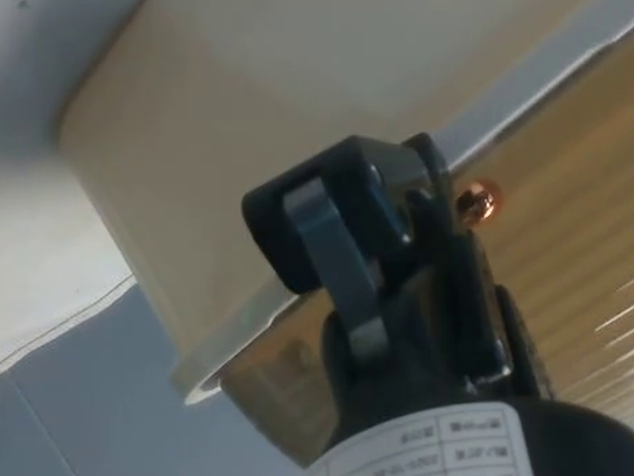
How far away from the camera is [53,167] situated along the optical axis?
409 millimetres

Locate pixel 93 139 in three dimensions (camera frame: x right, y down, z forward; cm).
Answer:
(-9.3, -4.1, 34.8)

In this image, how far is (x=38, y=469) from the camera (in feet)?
4.819

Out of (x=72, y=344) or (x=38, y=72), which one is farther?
(x=72, y=344)

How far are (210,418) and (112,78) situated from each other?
118.9 cm

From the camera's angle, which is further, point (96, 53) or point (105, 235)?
point (105, 235)

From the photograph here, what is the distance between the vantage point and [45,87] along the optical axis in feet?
1.142

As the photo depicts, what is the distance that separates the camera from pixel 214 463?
1.462 meters

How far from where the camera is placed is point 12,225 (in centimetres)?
43.3

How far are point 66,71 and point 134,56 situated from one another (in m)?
0.030

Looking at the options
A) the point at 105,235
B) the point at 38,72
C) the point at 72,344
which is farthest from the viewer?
the point at 72,344

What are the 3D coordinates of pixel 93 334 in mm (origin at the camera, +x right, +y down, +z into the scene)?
(-403, 175, 1482)

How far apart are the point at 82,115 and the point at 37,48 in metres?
0.038

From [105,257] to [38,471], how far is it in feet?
3.480

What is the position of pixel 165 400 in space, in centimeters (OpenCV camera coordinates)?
(-27.2, 29.2, 147.1)

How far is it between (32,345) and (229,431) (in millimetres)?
889

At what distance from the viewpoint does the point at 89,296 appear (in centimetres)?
60.7

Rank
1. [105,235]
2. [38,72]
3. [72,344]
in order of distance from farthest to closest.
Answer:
[72,344], [105,235], [38,72]

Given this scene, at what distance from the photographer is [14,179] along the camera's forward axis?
0.393 meters

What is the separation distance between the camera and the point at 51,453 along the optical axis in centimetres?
147.1

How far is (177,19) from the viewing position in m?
0.326

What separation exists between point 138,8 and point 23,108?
6.4 centimetres
